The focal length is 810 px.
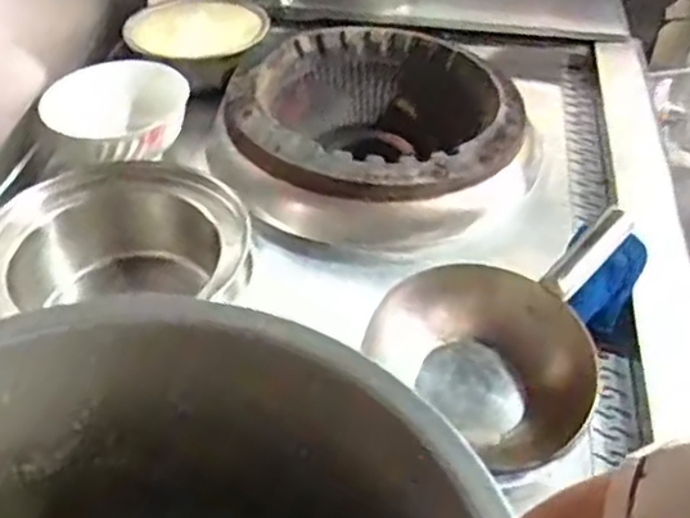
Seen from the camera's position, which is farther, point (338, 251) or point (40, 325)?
point (338, 251)

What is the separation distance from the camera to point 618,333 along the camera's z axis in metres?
0.87

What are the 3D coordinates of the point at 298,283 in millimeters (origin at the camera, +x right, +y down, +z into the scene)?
(-57, 29, 1002)

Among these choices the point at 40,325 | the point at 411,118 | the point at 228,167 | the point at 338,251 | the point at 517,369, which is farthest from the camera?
the point at 411,118

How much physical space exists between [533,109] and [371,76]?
0.26 meters

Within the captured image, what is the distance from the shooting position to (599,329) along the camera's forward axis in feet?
2.87

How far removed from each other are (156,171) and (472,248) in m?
0.42

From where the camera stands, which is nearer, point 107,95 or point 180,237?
point 180,237

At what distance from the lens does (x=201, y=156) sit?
1.23 m

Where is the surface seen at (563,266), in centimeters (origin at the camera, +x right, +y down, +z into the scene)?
(21.1, 0.6, 79.0)

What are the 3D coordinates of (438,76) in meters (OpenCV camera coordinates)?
(0.148, -0.290, 1.275)

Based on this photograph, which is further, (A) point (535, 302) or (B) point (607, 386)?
(B) point (607, 386)

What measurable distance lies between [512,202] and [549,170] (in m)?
0.10

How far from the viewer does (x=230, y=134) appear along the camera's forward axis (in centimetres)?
106.8

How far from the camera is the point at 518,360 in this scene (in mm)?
764

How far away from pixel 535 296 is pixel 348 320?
0.31m

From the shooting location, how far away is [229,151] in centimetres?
108.3

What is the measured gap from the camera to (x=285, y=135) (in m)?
1.03

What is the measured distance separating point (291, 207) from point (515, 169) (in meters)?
0.32

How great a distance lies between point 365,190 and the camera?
98.4 centimetres

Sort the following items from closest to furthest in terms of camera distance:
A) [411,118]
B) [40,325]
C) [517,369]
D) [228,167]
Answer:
1. [40,325]
2. [517,369]
3. [228,167]
4. [411,118]

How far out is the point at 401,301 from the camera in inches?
29.40

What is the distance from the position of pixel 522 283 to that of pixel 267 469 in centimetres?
29.2
